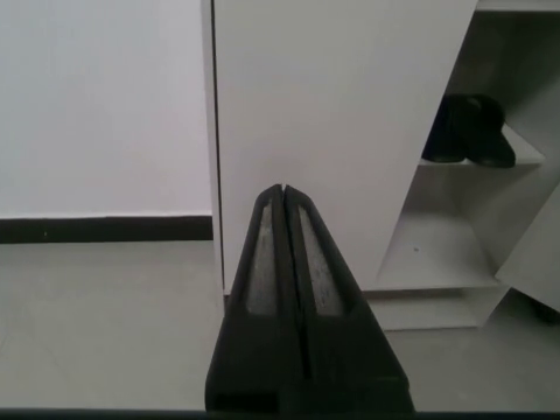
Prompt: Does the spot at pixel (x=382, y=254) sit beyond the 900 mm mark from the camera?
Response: No

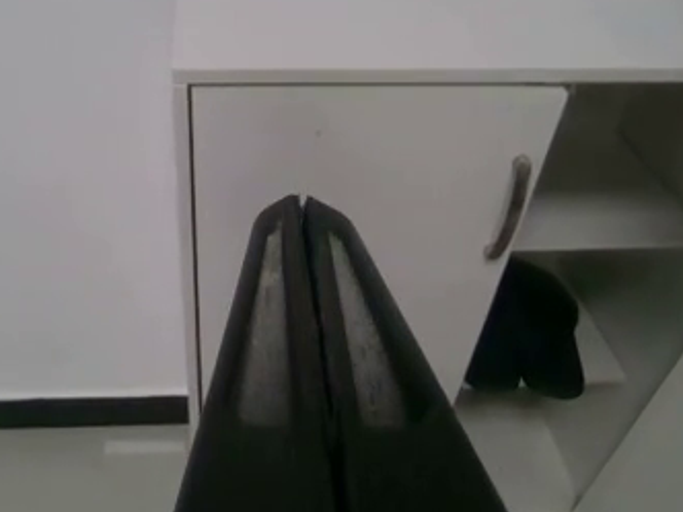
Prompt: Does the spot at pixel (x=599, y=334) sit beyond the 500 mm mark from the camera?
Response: Yes

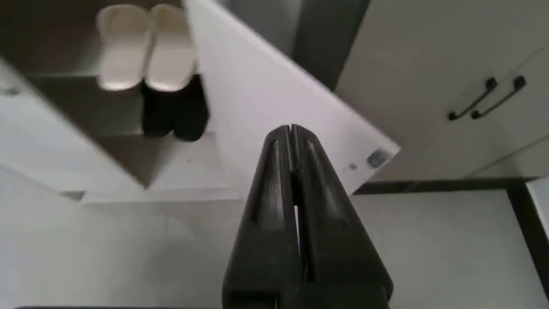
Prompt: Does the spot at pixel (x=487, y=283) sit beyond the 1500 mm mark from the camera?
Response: No

